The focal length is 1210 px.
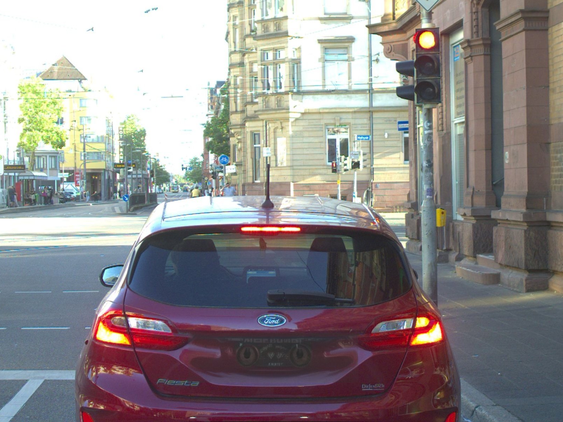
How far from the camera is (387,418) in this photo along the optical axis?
4.82 metres

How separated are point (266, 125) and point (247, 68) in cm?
969

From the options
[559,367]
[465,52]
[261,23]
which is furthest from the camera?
[261,23]

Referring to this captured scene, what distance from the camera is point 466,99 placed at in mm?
20373

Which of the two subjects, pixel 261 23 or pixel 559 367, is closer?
pixel 559 367

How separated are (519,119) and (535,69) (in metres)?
1.02

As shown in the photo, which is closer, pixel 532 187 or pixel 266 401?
pixel 266 401

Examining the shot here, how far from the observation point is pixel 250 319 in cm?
487

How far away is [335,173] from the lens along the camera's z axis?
208 feet

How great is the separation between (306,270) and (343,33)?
5919 cm

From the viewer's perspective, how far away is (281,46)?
63595mm

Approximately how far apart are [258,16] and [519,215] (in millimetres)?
55951

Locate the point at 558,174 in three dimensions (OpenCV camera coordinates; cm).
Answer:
(350, -45, 1526)

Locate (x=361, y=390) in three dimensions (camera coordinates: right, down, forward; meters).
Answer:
(0.32, 0.72, 4.85)

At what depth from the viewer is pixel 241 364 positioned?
4.86 metres

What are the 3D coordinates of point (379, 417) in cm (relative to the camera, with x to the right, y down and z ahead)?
(40, 83, 488)

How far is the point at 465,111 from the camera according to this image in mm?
20500

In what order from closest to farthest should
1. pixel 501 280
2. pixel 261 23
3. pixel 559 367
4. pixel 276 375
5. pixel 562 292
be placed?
1. pixel 276 375
2. pixel 559 367
3. pixel 562 292
4. pixel 501 280
5. pixel 261 23

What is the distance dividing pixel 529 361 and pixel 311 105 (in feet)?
177

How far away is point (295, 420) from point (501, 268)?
12.6 m

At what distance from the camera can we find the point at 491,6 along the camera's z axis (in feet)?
59.0

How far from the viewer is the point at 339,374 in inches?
191

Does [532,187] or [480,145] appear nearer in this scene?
[532,187]
